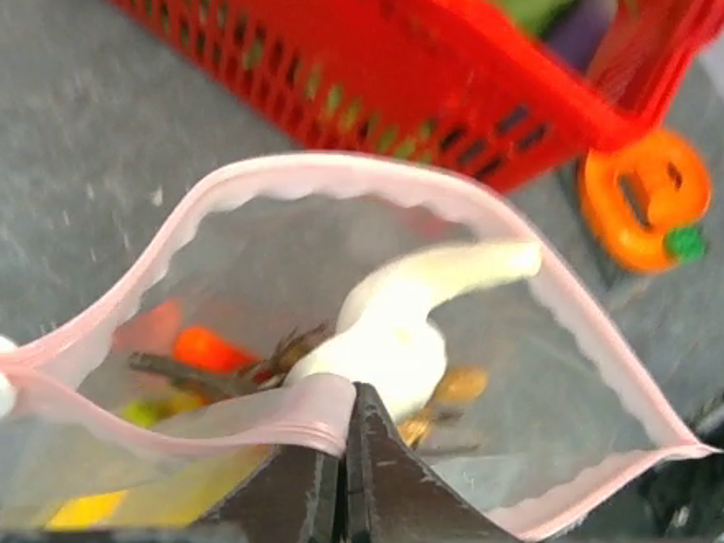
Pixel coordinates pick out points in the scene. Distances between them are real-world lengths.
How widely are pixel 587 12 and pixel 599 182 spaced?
172 mm

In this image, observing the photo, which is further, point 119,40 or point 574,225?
point 574,225

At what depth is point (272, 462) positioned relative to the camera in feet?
0.323

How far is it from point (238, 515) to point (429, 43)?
1.157 feet

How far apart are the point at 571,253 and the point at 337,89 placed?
0.268 meters

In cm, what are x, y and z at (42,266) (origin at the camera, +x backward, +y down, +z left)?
(-47.3, -0.3, 21.4)

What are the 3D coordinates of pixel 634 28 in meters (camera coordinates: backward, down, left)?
(-0.471, -0.157, -0.176)

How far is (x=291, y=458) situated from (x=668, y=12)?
1.400 feet

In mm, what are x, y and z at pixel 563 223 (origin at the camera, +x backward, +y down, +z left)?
(-636, -42, -178)

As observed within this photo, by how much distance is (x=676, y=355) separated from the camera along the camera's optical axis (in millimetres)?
631

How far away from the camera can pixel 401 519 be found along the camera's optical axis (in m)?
0.079

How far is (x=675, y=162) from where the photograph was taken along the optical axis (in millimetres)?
665

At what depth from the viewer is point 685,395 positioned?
0.620 m

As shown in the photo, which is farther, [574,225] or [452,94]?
[574,225]

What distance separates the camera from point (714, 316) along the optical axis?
66.2 centimetres

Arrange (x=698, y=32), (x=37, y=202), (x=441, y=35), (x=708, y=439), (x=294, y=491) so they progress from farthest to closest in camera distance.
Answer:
(x=708, y=439), (x=37, y=202), (x=698, y=32), (x=441, y=35), (x=294, y=491)

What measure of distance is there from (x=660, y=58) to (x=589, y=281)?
0.262m

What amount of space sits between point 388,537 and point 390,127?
423 mm

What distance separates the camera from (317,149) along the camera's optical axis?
0.547 meters

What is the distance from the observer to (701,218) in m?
0.698

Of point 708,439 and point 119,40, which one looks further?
point 708,439

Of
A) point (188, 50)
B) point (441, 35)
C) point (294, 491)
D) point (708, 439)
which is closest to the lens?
point (294, 491)

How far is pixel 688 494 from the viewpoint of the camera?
0.567 m
